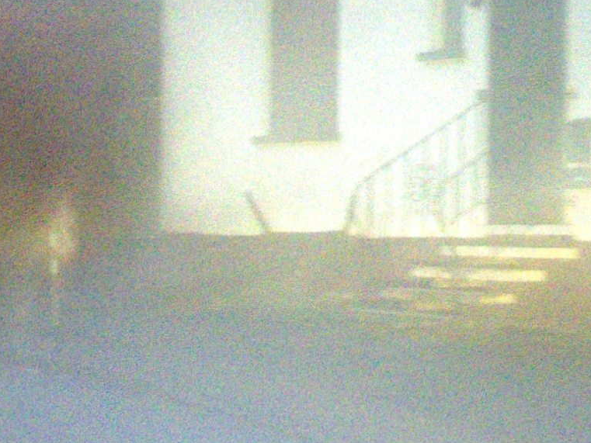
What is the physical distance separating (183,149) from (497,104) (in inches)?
246

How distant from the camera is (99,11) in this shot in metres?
27.4

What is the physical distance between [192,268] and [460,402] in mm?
7210

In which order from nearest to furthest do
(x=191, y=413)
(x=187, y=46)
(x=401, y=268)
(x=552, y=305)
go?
(x=191, y=413), (x=552, y=305), (x=401, y=268), (x=187, y=46)

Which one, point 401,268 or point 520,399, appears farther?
point 401,268

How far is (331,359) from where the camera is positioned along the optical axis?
1756 centimetres

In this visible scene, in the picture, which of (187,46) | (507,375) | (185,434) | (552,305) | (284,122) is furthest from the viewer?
(187,46)

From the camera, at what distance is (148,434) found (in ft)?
45.7

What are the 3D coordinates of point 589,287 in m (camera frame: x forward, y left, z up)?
(19.24, -2.13, -0.47)

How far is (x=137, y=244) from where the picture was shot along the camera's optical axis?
27.6 meters

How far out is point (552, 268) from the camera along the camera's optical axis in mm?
19428

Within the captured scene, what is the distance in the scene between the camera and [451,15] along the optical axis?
21.4 metres

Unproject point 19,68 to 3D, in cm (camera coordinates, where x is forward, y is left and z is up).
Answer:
(2683, 278, 153)

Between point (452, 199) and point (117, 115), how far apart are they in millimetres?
6809

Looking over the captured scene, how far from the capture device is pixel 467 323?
62.8ft

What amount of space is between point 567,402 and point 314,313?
6.56 meters

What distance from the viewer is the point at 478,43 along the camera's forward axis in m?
21.2

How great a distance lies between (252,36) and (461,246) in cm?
446

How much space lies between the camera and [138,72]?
1082 inches

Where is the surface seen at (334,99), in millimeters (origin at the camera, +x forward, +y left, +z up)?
(23770, -347, 1080)

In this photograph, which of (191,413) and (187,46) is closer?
(191,413)

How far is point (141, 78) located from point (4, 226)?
7.09ft
